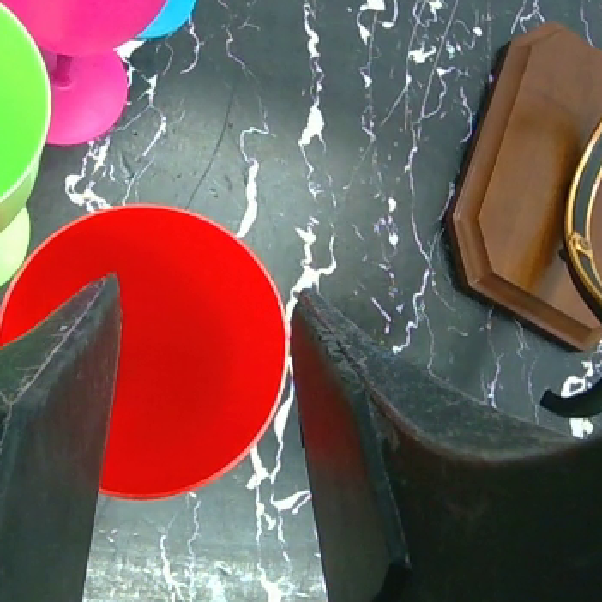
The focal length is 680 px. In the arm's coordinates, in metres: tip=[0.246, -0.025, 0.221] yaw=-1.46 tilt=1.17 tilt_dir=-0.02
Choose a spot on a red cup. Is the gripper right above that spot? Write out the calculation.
Red cup: pixel (201, 337)
Where the gripper would land: (92, 362)
Gap right in the picture ~ 0.021 m
Gap up in the picture ~ 0.001 m
Picture right, in the arm's axes = (cos(yaw), sin(yaw)) = (cos(-1.46), sin(-1.46)) = (0.111, -0.994)
Picture up, in the arm's axes = (-sin(yaw), cos(yaw)) = (0.994, 0.111)
Move = gap right * picture right + gap up * picture up = 0.021 * (0.111, -0.994) + 0.001 * (0.994, 0.111) = (0.003, -0.021) m
Target = tip + move = (0.246, -0.025) + (0.003, -0.021) = (0.249, -0.046) m
Length of the move = sqrt(0.003**2 + (-0.021)**2) = 0.021 m
Lined up (within 0.02 m)? 0.021 >= 0.02, so no
